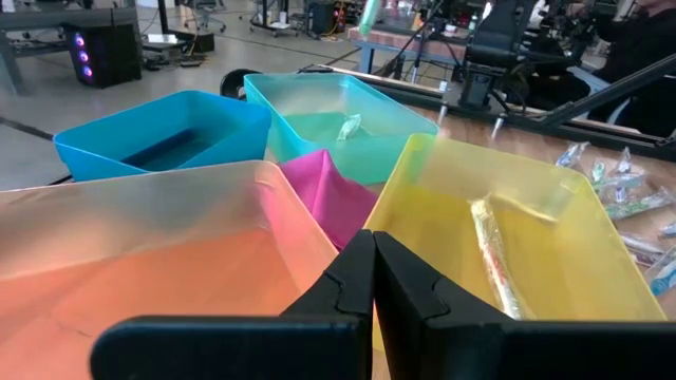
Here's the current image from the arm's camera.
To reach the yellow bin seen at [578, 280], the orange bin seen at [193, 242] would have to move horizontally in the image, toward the right.
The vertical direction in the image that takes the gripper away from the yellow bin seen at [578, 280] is up.
